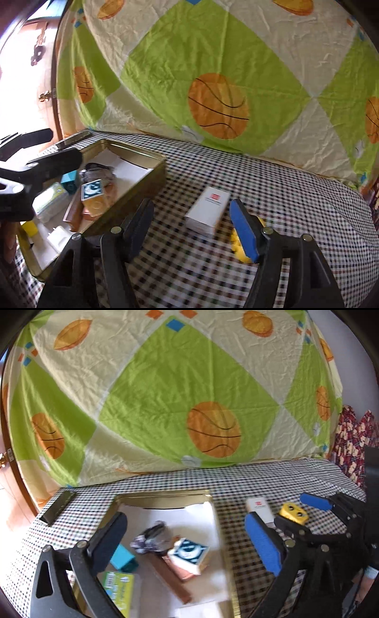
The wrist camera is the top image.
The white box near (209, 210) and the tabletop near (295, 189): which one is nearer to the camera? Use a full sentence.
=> In the depth comparison of the white box near (209, 210) and the tabletop near (295, 189), the closer one is the white box.
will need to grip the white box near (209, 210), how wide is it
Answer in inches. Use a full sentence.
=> Side to side, the width of the white box near (209, 210) is about 1.6 in.
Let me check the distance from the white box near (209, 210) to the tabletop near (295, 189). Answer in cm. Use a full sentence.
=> A straight line from the white box near (209, 210) to the tabletop near (295, 189) would be 23.0 cm long.
